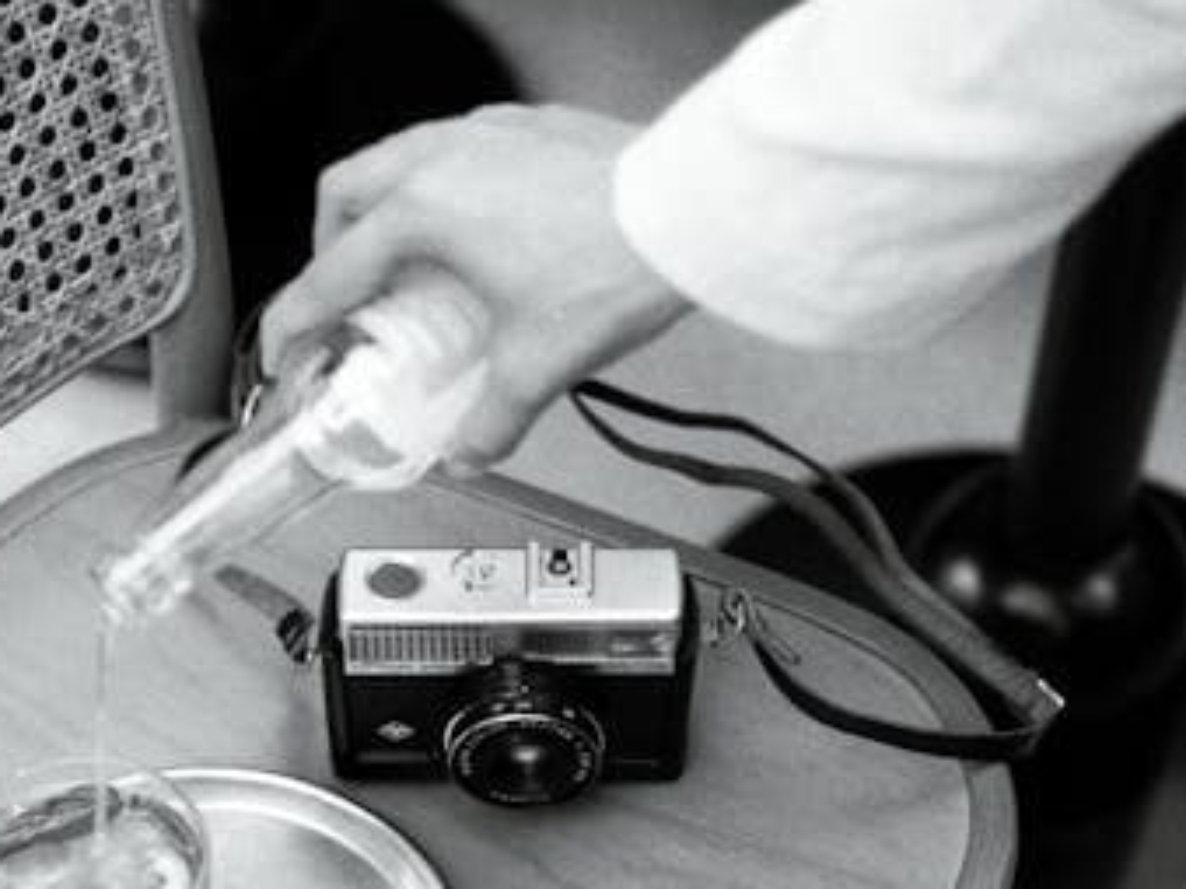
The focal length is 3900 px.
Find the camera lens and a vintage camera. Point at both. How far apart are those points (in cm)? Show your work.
Camera lens: at (523, 740), depth ~ 114.7 cm
Vintage camera: at (509, 666), depth ~ 113.7 cm
Difference in the image plane ~ 2.1 cm
Depth difference = 114.7 - 113.7 = 1.0 cm
Total distance = sqrt(difference in the image plane**2 + depth difference**2) = sqrt(2.1**2 + 1.0**2) = 2.3 cm
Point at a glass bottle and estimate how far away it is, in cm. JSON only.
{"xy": [313, 439], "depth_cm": 107.6}
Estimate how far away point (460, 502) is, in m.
1.260
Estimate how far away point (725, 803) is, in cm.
117.8
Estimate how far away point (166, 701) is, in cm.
121.0
